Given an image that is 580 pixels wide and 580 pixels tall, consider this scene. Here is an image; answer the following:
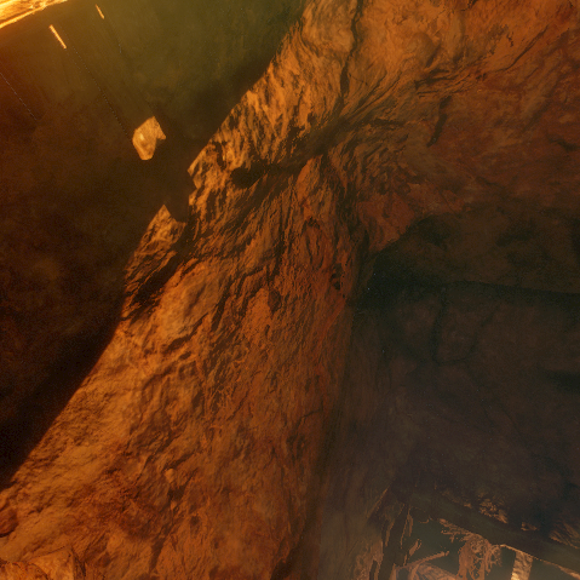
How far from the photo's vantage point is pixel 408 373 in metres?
7.08

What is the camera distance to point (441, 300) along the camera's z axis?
638 cm

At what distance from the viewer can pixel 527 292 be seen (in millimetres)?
5826

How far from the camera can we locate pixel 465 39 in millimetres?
3011

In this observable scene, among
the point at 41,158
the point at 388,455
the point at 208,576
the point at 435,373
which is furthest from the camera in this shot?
the point at 388,455

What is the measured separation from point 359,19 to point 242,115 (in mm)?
1431

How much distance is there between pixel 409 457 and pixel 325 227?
19.6 ft

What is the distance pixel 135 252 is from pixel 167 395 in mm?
1069

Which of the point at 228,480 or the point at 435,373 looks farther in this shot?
the point at 435,373

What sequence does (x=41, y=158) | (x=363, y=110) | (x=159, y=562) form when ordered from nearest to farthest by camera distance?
(x=41, y=158) → (x=159, y=562) → (x=363, y=110)

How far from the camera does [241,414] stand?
10.8ft

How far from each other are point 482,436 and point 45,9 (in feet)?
27.6

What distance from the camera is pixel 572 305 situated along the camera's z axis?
5566mm

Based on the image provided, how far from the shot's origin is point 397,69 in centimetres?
315

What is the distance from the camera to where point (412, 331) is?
22.4 feet

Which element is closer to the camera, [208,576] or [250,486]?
[208,576]

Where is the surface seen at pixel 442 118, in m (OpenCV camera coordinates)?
(1.52, -1.73, 3.77)

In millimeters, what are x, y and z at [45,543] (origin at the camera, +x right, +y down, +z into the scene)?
(-1297, 1329, 2145)

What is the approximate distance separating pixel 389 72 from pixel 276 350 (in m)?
2.59

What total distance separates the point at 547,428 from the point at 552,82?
17.8 ft

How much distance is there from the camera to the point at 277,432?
3.59 m

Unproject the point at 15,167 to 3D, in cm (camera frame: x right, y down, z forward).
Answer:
(-115, -51, 156)

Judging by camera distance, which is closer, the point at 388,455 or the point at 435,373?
the point at 435,373
